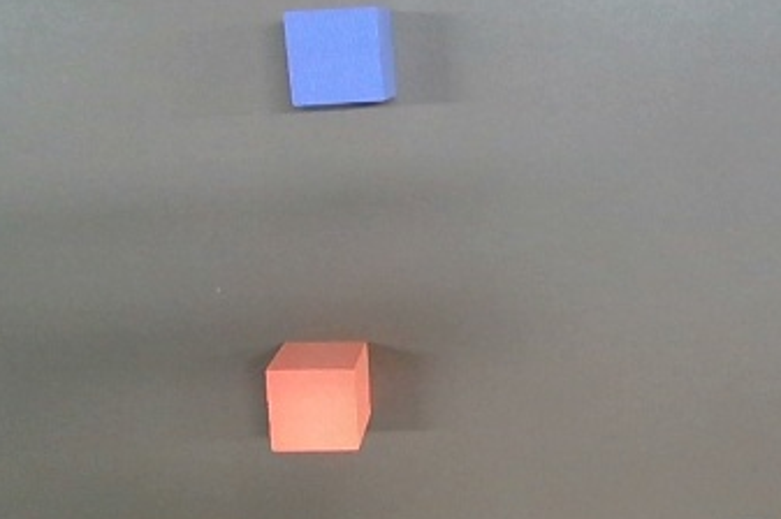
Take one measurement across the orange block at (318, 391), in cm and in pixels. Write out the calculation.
True size ≈ 7.6 cm
Opposite edges: (318, 344), (318, 450)
Apparent size = 450 - 344 = 106 px
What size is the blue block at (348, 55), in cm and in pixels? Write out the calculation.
True size ≈ 6.8 cm
Opposite edges: (288, 59), (392, 53)
Apparent size = √((392 - 288)² + (59 - 53)²) = 104 px
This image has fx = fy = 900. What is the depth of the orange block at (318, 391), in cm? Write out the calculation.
Distance = focal length × true size / apparent size = 900 × 7.6 / 106 = 64.5 cm
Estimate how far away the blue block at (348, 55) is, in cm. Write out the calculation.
Distance = focal length × true size / apparent size = 900 × 6.8 / 104 = 58.8 cm
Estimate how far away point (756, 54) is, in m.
0.625
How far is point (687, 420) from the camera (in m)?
0.682
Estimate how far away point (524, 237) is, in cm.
65.4
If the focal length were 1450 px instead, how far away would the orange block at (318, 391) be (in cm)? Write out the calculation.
Distance = focal length × true size / apparent size = 1450 × 7.6 / 106 = 104.0 cm
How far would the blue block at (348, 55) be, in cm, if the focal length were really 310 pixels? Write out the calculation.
Distance = focal length × true size / apparent size = 310 × 6.8 / 104 = 20.3 cm
